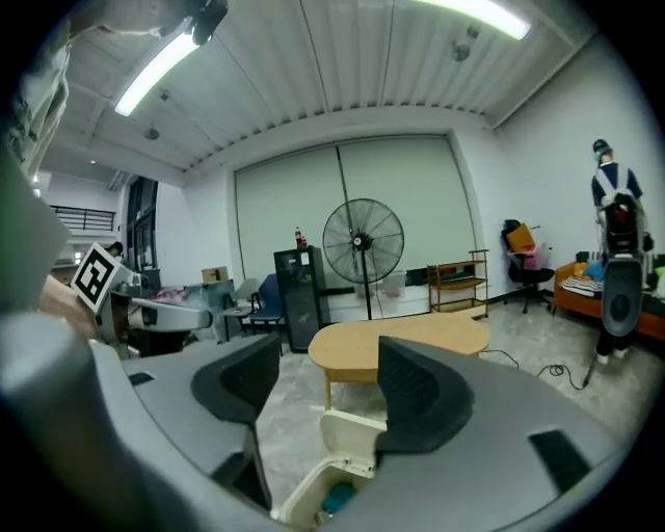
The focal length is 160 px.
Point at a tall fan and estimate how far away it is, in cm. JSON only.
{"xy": [364, 233], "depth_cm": 142.5}
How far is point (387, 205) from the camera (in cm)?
194.9
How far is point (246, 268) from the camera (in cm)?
234.1
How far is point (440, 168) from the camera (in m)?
1.780
